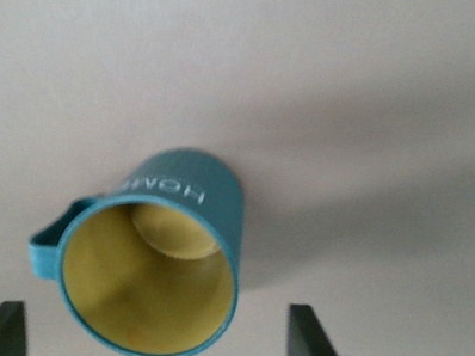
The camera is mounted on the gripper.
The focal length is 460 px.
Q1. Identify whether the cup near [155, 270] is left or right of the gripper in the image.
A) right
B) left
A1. B)

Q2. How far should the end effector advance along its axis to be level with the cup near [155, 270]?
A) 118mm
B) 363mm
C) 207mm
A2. A)

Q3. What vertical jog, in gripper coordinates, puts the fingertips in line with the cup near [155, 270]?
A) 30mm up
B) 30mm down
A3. B)

